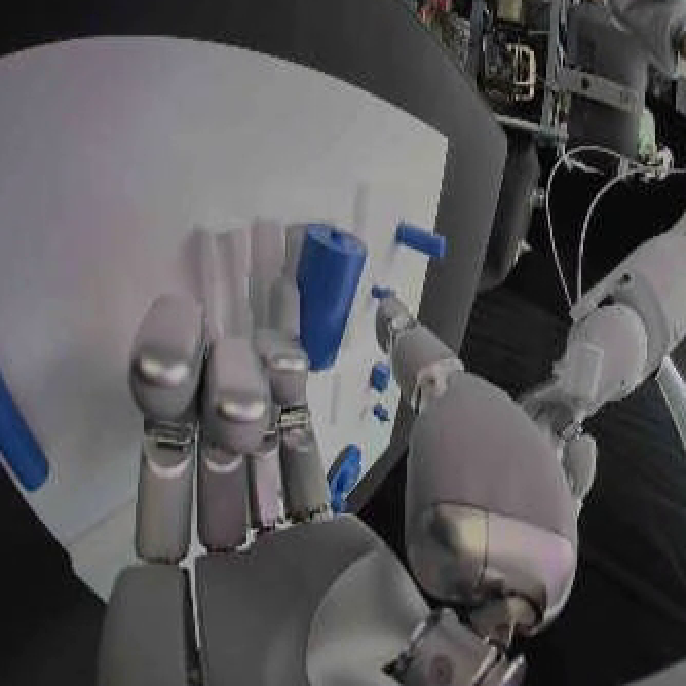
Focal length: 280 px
Q1. Say the depth of the spot at pixel 257,224. I need it in centimeters. Just the number.
A1. 12.7

Q2. Is the camera more than 10 centimeters away from the spot at pixel 405,222? Answer yes or no.
A2. Yes.

Q3. Compute the norm of the vector from the spot at pixel 337,302 to the spot at pixel 148,204. I need it in centimeters. Just the number.
A3. 9.6

Q4. From where this photo was taken, how far away is the spot at pixel 496,245? I need it in centimeters. Just the number.
A4. 129.8

Q5. In the actual world, the spot at pixel 257,224 is how far from the spot at pixel 198,286? I need it in centimeters. Just the number.
A5. 3.7

Q6. Tell me how far into the scene the spot at pixel 198,286 sits, measured from the camera. I need it in centimeters. Just the number.
A6. 11.3

Q7. Depth of the spot at pixel 436,214 from the viewer? I need it in centimeters. Just the number.
A7. 29.1

Q8. distance camera the spot at pixel 337,302
I need it in centimeters. Just the number.
A8. 14.3

